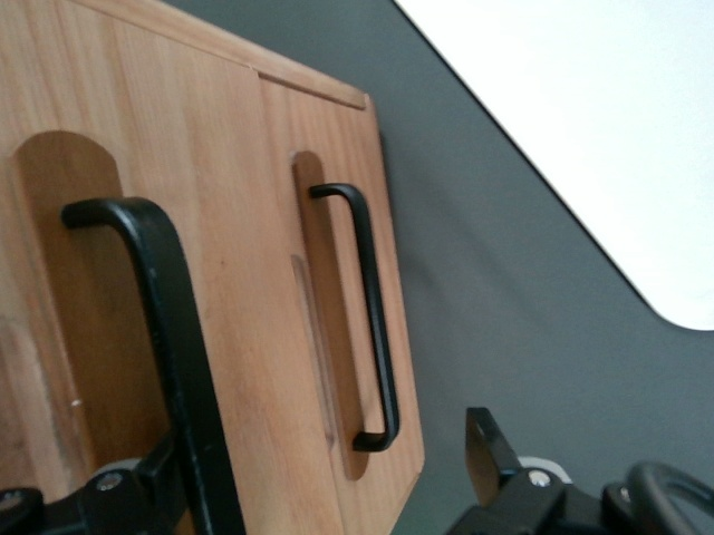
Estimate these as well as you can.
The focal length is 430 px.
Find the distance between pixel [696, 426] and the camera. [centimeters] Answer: 31.0
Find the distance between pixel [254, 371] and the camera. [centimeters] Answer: 20.0
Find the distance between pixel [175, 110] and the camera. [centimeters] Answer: 17.4
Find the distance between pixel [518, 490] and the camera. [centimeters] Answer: 9.2
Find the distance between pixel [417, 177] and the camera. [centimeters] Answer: 36.8
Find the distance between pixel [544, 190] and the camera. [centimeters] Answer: 32.5
